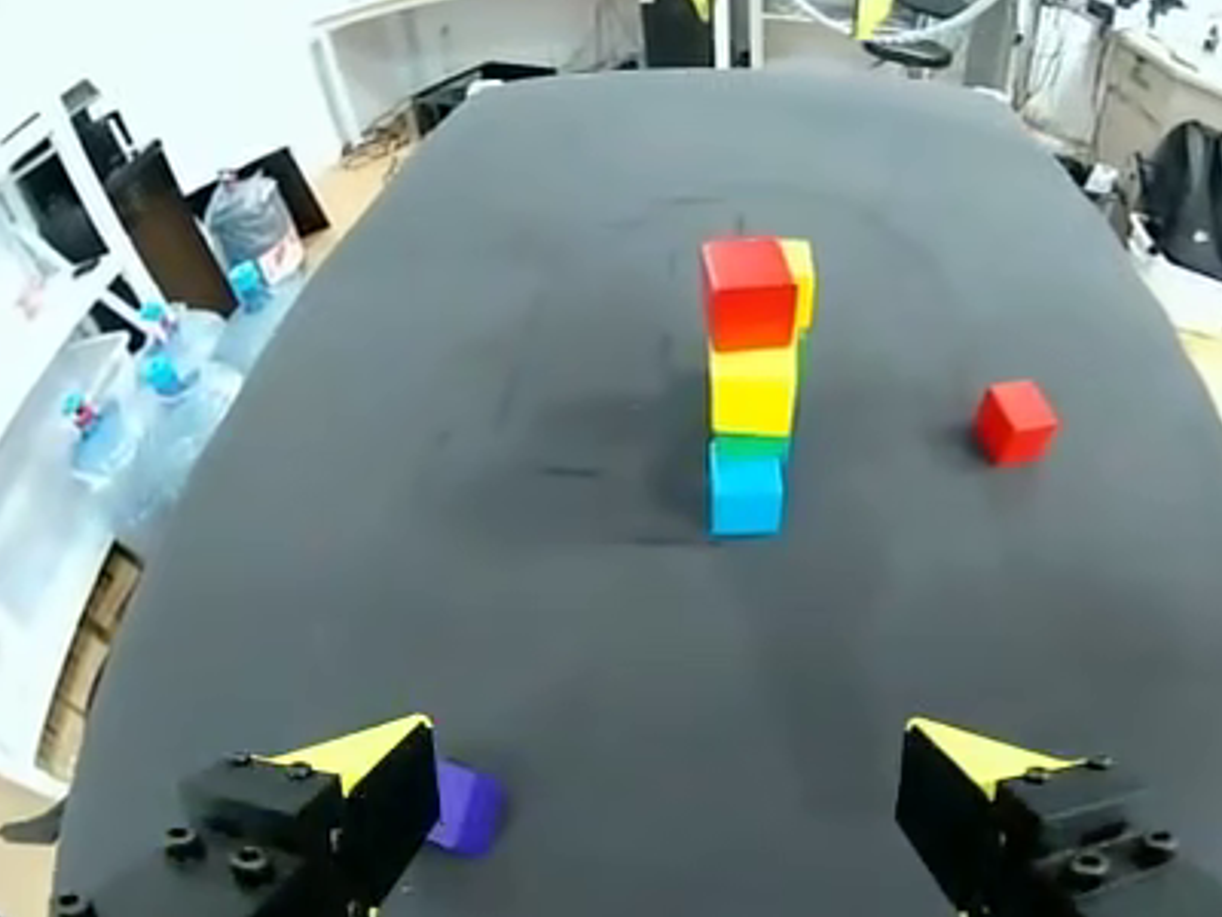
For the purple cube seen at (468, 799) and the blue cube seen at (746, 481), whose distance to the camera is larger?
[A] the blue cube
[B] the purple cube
A
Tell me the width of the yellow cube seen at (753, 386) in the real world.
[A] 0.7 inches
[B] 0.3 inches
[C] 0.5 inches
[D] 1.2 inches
D
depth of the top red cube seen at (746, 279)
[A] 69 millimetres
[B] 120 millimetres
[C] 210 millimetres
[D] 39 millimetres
C
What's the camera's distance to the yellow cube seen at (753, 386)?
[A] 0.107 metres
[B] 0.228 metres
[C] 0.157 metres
B
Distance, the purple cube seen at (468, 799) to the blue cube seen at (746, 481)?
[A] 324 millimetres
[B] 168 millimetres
B
